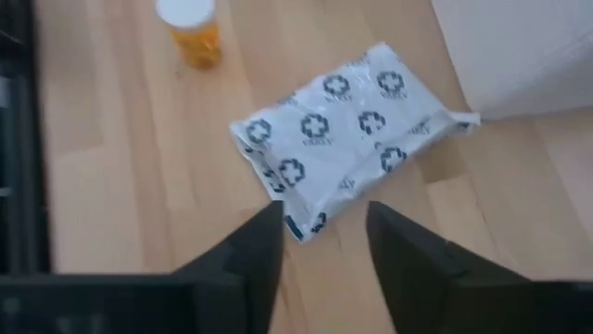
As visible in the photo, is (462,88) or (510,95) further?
(462,88)

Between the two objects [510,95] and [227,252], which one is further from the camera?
[510,95]

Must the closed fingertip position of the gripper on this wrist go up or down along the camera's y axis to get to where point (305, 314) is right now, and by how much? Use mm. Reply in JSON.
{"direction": "down", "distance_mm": 103}

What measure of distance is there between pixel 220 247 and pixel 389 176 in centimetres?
24.2

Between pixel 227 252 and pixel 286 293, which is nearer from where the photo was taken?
pixel 227 252

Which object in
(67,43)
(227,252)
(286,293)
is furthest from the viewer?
(67,43)

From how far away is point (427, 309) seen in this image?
0.07 metres

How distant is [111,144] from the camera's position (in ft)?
0.89

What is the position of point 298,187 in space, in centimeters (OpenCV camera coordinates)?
(0.3, 1.6, 23.0)

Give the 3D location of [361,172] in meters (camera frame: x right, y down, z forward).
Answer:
(0.052, 0.004, 0.234)

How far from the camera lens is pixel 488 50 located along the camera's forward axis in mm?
265

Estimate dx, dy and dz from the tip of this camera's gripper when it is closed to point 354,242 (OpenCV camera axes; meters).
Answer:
(0.042, 0.049, 0.158)

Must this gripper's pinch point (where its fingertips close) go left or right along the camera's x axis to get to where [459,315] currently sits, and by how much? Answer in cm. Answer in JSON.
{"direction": "right", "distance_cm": 1.9}

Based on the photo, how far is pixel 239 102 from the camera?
29.1 cm

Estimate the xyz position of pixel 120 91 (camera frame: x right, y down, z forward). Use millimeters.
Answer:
(-166, -72, 283)

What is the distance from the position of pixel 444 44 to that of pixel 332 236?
0.802ft

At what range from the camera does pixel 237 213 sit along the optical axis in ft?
0.87

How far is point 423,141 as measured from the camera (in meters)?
0.25

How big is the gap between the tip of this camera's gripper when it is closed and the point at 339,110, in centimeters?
16.1

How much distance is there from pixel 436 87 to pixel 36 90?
393 millimetres

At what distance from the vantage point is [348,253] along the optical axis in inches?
10.40

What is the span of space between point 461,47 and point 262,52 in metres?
0.20

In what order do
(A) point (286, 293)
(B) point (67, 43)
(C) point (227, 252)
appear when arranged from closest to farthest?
(C) point (227, 252) < (A) point (286, 293) < (B) point (67, 43)

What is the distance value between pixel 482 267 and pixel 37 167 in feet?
1.08

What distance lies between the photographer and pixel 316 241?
0.867ft

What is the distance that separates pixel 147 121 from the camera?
27.8 centimetres

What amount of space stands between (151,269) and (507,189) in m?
0.34
